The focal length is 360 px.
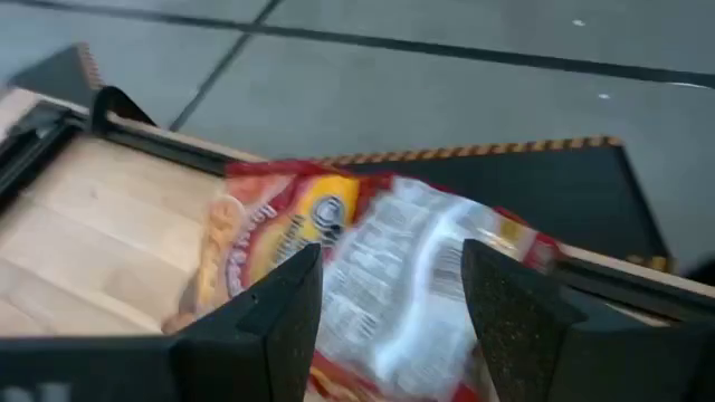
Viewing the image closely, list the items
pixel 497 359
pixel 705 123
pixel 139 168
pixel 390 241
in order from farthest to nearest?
pixel 705 123, pixel 139 168, pixel 390 241, pixel 497 359

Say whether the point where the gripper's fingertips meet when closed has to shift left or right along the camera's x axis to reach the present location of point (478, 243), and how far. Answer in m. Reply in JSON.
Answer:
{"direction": "right", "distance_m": 0.023}

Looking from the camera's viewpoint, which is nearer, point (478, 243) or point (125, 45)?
point (478, 243)

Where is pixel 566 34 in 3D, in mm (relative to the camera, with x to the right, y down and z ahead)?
(942, -755, 1609)

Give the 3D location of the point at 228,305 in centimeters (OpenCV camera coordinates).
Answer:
(-2.5, 2.0, 6.9)

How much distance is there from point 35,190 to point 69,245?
10.7 centimetres

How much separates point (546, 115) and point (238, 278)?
58.21 inches

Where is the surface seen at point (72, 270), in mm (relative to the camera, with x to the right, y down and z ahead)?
(-283, 68, 357)

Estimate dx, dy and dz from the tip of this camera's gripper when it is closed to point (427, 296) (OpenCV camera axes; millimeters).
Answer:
(28, 33, 90)

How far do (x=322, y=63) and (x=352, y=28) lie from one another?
10.97 inches

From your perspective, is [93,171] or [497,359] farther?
[93,171]

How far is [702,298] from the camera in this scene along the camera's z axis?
0.795ft

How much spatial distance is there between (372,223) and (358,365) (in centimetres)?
8.3

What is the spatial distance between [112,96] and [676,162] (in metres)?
1.59

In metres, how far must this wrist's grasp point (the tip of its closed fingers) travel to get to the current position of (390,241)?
0.11

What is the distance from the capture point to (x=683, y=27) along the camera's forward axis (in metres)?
1.50

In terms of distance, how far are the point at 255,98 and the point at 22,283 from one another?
152.7 cm

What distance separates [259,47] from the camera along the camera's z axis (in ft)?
6.39

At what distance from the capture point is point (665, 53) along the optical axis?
1.46 meters

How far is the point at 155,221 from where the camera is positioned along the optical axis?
14.55 inches

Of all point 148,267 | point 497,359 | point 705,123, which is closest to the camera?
point 497,359

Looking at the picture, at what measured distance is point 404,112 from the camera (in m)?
1.55

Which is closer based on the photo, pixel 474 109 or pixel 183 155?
pixel 183 155

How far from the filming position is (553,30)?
163.4 cm

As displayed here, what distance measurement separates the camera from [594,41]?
1.56 metres

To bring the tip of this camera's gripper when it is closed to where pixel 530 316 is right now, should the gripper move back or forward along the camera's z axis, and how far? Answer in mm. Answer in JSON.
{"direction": "back", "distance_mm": 38}

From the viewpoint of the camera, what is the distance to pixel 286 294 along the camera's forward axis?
0.07m
